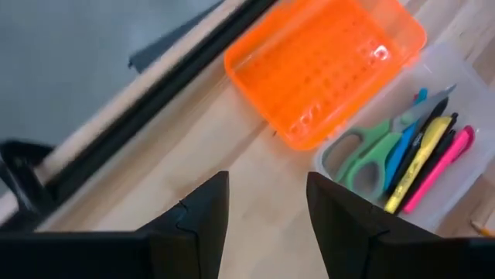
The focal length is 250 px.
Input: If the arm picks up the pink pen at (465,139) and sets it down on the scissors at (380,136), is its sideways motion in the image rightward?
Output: no
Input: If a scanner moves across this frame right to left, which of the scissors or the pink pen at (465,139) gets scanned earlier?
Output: the pink pen
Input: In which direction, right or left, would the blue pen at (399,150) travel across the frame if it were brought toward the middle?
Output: left
